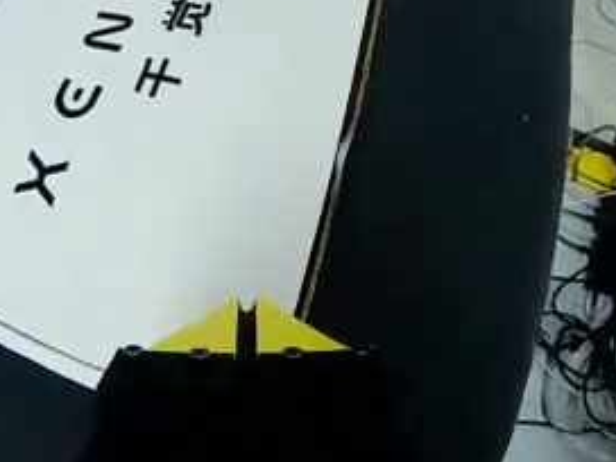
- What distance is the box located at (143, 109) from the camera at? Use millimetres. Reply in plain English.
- The distance between the camera and the box located at (143, 109) comes out to 125 millimetres.
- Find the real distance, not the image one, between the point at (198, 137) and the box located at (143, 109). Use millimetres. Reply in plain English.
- The real-world distance between the point at (198, 137) and the box located at (143, 109) is approximately 18 millimetres.
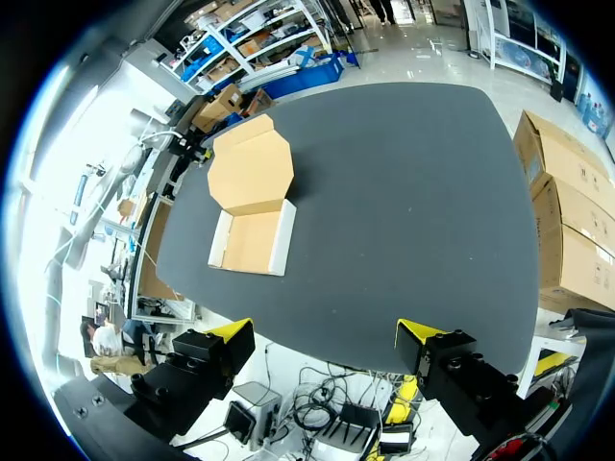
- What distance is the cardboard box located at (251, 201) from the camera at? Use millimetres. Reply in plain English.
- The distance between the camera and the cardboard box located at (251, 201) comes out to 406 millimetres.
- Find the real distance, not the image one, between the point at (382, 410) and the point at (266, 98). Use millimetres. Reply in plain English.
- The real-world distance between the point at (382, 410) and the point at (266, 98) is approximately 3006 millimetres.
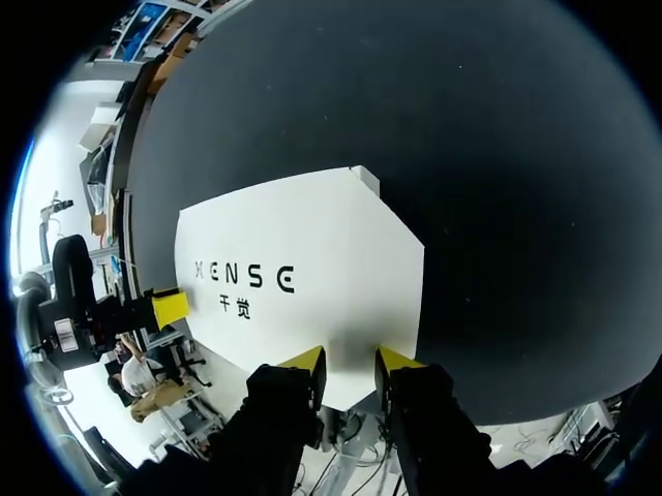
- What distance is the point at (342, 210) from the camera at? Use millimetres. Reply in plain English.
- The distance between the camera and the point at (342, 210) comes out to 111 millimetres.
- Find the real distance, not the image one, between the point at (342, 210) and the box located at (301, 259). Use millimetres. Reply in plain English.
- The real-world distance between the point at (342, 210) and the box located at (301, 259) is approximately 37 millimetres.
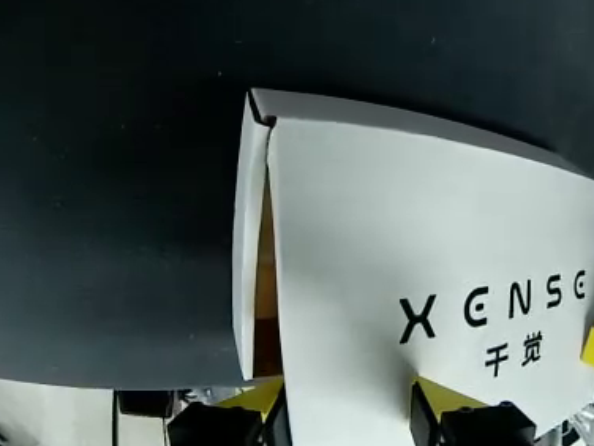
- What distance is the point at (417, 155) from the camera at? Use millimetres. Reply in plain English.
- The distance between the camera and the point at (417, 155) comes out to 106 millimetres.
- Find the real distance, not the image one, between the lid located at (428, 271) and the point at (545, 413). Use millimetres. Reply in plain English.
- The real-world distance between the lid located at (428, 271) and the point at (545, 413) is approximately 144 millimetres.
